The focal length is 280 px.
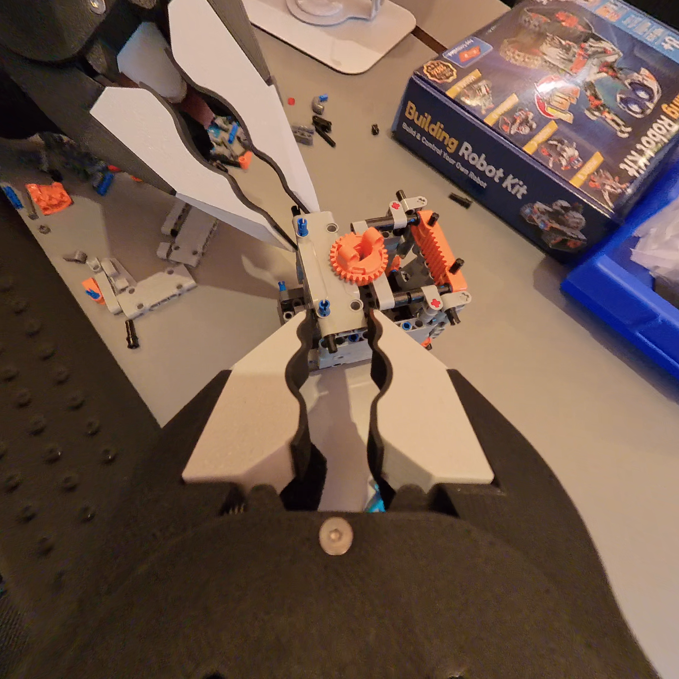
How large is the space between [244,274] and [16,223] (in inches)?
7.42

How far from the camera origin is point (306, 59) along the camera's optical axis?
0.347 metres

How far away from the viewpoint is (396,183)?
29.6cm

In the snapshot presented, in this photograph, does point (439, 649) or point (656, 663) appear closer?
point (439, 649)

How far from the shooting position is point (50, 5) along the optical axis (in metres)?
0.103

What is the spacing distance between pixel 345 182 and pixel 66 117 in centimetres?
22.1

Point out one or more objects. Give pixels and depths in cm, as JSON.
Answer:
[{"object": "grey panel", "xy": [323, 272], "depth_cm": 14.5}, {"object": "printed kit box", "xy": [533, 121], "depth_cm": 25.2}, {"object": "brick assembly", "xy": [367, 279], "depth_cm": 14.0}]

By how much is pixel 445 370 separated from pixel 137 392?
0.719ft

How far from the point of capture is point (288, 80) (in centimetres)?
33.2

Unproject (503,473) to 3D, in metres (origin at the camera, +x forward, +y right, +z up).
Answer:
(0.064, 0.037, -0.030)

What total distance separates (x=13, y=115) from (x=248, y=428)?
317 millimetres

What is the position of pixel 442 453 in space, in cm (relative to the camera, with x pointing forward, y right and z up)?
(6.8, 2.5, -2.7)

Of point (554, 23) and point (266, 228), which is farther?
point (554, 23)

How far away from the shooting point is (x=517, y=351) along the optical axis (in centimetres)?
24.6

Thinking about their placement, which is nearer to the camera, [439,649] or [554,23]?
[439,649]

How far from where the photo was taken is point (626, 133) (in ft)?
0.849

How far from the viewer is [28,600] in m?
0.153

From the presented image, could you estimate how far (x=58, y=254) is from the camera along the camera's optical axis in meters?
0.239
